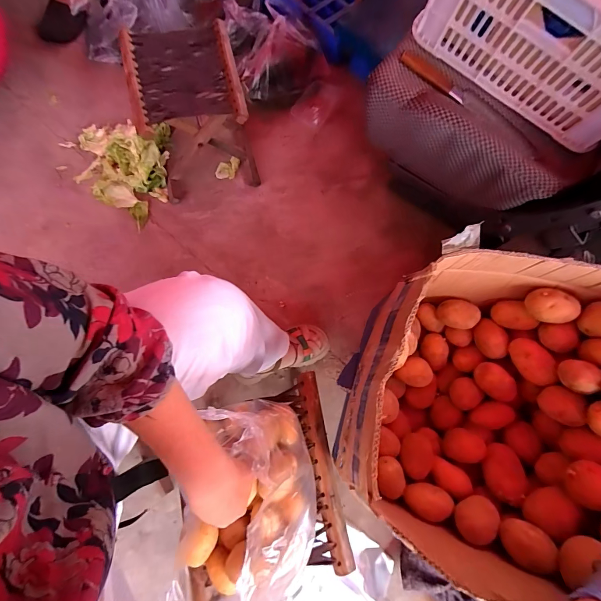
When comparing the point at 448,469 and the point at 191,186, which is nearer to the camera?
the point at 448,469

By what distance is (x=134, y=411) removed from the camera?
0.33 meters

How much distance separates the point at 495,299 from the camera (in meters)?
0.51

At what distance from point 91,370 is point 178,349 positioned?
93mm

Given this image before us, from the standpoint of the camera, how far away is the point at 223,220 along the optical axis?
1064 mm

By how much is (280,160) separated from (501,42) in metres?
0.77

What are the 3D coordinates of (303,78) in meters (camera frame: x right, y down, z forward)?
(0.013, -0.864, 1.259)

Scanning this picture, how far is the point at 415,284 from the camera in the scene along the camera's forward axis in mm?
417

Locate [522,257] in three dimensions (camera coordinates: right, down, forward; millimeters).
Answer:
(275, -53, 402)

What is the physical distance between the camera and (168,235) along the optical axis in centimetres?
101.3

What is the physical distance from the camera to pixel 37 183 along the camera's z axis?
108.2cm

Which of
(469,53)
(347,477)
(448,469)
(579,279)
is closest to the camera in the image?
(347,477)

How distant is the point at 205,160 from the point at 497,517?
118.5 centimetres

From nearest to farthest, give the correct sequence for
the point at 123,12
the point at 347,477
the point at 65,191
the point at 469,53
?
1. the point at 347,477
2. the point at 469,53
3. the point at 65,191
4. the point at 123,12

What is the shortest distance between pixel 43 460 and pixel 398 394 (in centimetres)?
48.0

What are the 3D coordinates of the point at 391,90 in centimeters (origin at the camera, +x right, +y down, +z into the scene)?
(17.1, -39.4, 60.8)

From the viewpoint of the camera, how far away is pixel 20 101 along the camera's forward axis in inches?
45.57

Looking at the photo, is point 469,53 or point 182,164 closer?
point 469,53

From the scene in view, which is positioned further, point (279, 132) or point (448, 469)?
point (279, 132)

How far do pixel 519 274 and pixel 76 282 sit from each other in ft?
1.78

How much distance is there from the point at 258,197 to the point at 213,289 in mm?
744

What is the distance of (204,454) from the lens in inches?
14.03

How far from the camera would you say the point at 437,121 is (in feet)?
1.85
